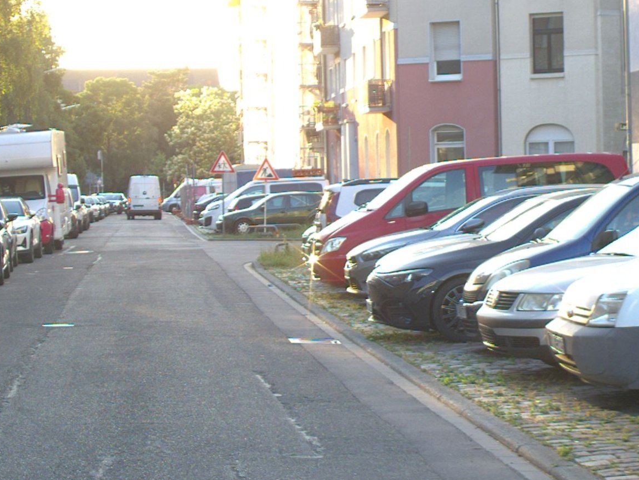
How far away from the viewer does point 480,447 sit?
1207 cm

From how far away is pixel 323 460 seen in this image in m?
11.5

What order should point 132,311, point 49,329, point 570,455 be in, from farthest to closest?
point 132,311 > point 49,329 > point 570,455

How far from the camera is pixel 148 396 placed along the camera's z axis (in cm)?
1485

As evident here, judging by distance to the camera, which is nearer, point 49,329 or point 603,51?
point 49,329

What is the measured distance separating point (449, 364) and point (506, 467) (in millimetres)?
5851

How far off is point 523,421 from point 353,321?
1017cm

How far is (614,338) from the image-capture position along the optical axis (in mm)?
12624

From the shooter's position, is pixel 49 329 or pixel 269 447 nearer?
pixel 269 447

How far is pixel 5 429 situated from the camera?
12.9 m

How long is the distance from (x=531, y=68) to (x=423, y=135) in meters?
4.50

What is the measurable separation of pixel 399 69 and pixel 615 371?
191 feet

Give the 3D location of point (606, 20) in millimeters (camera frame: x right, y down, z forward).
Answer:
(9629, -7311, 63214)

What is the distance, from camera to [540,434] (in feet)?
40.2

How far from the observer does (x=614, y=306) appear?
12823 mm

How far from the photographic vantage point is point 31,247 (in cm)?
3792

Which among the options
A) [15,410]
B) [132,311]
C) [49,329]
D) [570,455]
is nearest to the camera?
[570,455]

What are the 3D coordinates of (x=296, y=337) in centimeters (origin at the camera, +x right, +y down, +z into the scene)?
(-26, 108, 2112)

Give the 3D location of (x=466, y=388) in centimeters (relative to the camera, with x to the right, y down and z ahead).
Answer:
(118, 118, 1517)

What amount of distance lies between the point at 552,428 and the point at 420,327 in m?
6.77

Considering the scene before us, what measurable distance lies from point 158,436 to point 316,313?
41.5 feet

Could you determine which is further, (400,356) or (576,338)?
(400,356)

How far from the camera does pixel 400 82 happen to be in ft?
220
